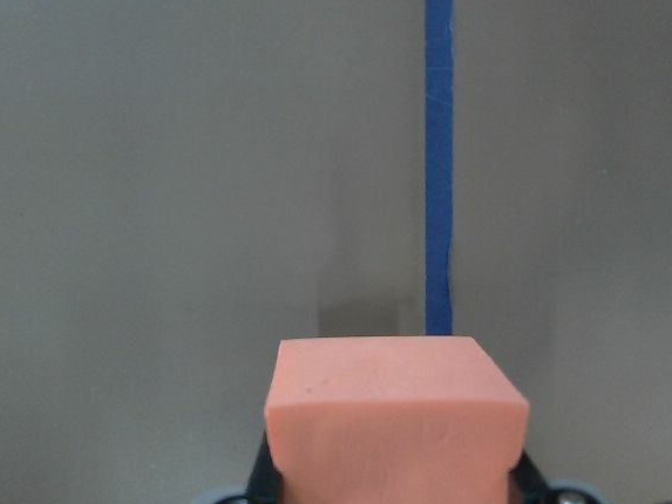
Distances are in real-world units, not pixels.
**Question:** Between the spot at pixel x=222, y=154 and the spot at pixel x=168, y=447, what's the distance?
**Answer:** 4.5in

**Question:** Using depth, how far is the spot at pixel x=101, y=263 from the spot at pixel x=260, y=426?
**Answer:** 3.4in

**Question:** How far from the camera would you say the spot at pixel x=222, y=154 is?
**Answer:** 7.8in

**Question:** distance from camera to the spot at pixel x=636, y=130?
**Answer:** 7.5in

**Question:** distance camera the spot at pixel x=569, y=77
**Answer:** 7.4in

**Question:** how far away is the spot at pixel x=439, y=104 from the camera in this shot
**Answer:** 7.6in

